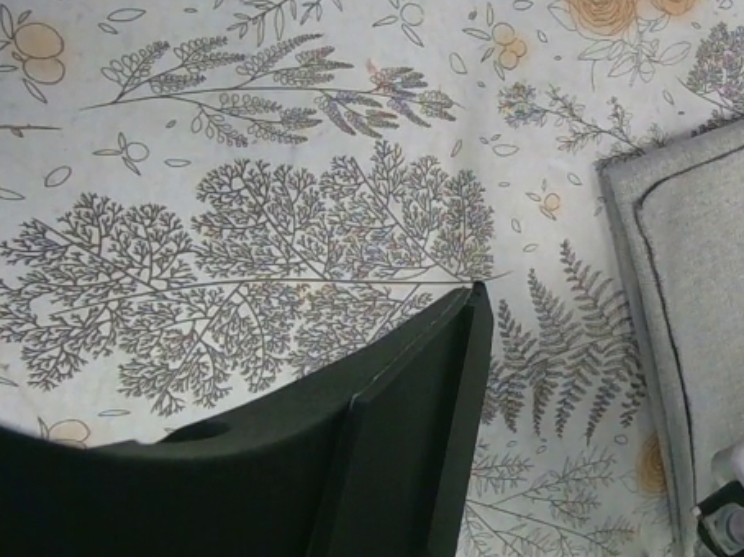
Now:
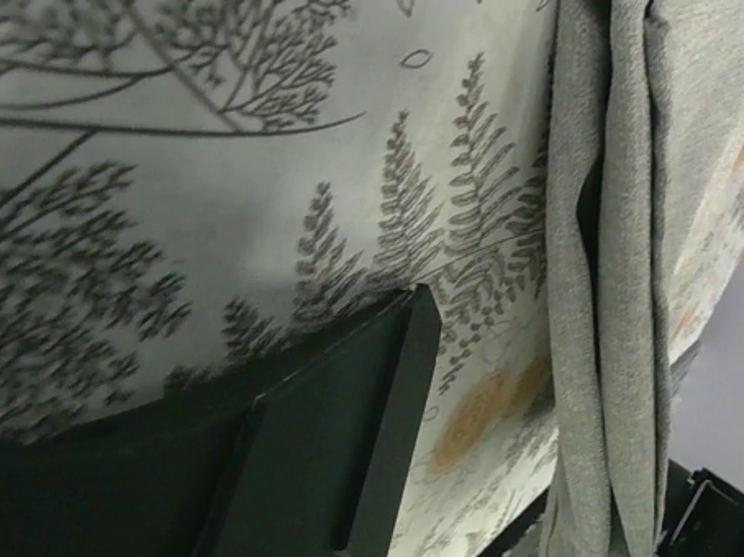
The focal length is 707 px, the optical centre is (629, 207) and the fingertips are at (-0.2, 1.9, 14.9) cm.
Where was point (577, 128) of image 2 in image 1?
[624, 265]
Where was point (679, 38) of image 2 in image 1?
[713, 199]
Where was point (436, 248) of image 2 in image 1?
[579, 332]
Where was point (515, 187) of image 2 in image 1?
[625, 302]
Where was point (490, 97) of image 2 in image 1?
[582, 257]
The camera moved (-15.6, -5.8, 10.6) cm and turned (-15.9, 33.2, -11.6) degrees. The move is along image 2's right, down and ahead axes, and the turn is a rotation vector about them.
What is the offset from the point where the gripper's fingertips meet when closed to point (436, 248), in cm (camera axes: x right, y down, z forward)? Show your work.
Same point in image 1: (579, 332)
Lens distortion: small
Without the rotation = (579, 332) rotated by (15.9, -33.2, 11.6) degrees = (84, 70)
Parallax in x = 84 - 436 = -352 px
Pixels from centre = 84 - 629 = -545 px
Depth = (focal length * move right - pixels from centre * move ahead) / parallax = (707 * (-15.6) - (-545) * 10.6) / (-352) = (-11029.2 - (-5777)) / (-352) = -5252.2 / (-352) = 14.9 cm
Right of the camera = (x - centre x) * depth / focal length = (436 - 629) * 14.9 / 707 = -4.1 cm
Down from the camera = (y - centre y) * depth / focal length = (248 - 207) * 14.9 / 707 = 0.9 cm
Offset = (right, down, depth) - fingertips = (-4.1, 0.9, 14.9) - (-0.2, 1.9, 14.9) = (-3.9, -1.0, 0.0) cm
Between the fingers? maybe
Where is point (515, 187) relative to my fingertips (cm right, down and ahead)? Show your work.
Same point in image 1: (625, 302)
Lens distortion: small
Without the rotation = (625, 302) rotated by (15.9, -33.2, 11.6) degrees = (158, 46)
Parallax in x = 158 - 515 = -357 px
Pixels from centre = 158 - 629 = -471 px
Depth = (focal length * move right - pixels from centre * move ahead) / parallax = (707 * (-15.6) - (-471) * 10.6) / (-357) = (-11029.2 - (-4992.6)) / (-357) = -6036.6 / (-357) = 16.9 cm
Right of the camera = (x - centre x) * depth / focal length = (515 - 629) * 16.9 / 707 = -2.7 cm
Down from the camera = (y - centre y) * depth / focal length = (187 - 207) * 16.9 / 707 = -0.5 cm
Offset = (right, down, depth) - fingertips = (-2.7, -0.5, 16.9) - (-0.2, 1.9, 14.9) = (-2.5, -2.4, 2.0) cm
Between the fingers? no
